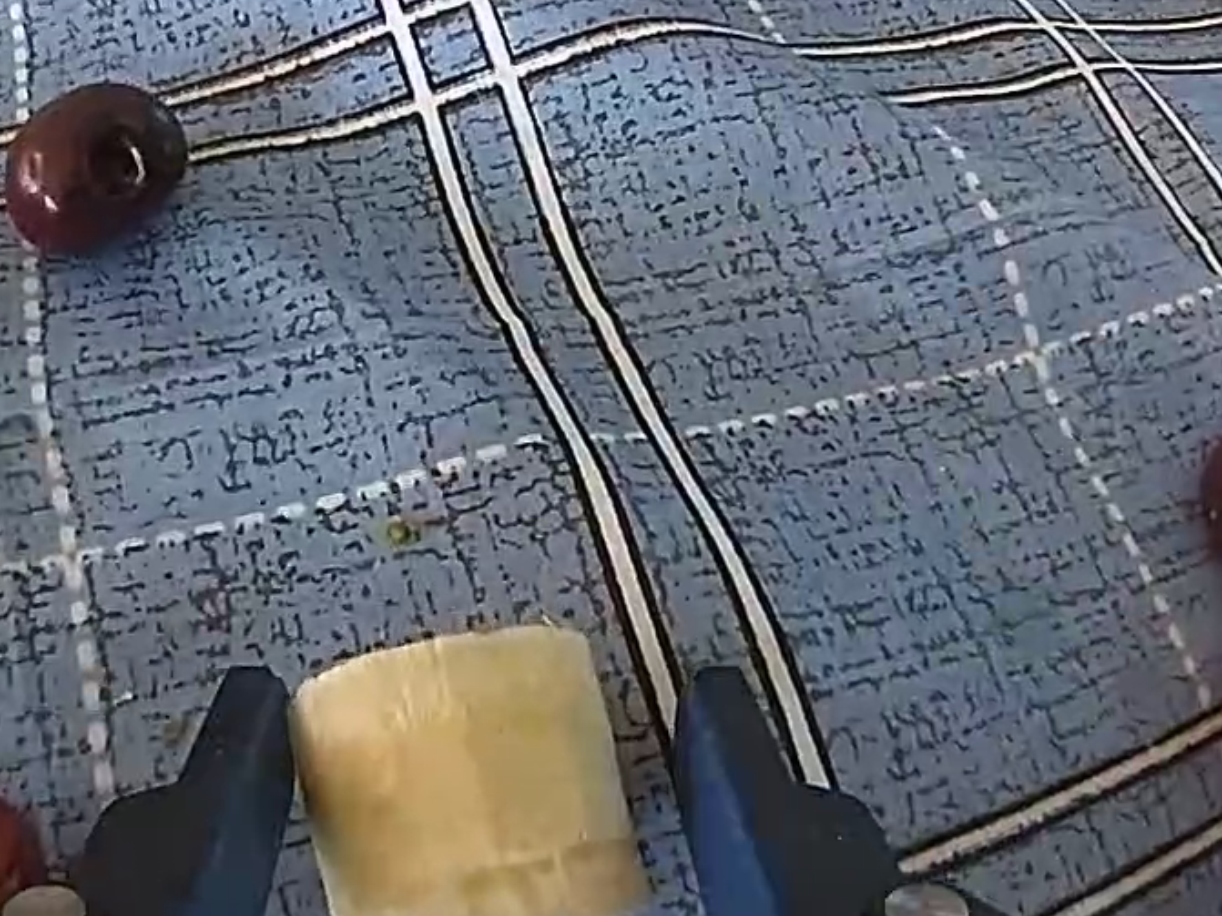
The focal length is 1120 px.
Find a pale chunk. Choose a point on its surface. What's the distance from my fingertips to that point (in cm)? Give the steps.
Where the fingertips would meet: pixel (485, 696), depth: about 13.1 cm
Pale chunk: pixel (470, 824), depth: about 9.7 cm
Forward = object depth - fingertip depth = 9.7 - 13.1 = -3.4 cm
Right of the fingertips: about -0.1 cm
Down from the fingertips: about 0.3 cm
Straight-line distance = sqrt(forward^2 + right^2 + down^2) = sqrt((-3.4)^2 + (-0.1)^2 + 0.3^2) = 3.4 cm
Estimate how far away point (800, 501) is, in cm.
15.4
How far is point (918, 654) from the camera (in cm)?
14.2
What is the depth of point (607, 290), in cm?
17.4
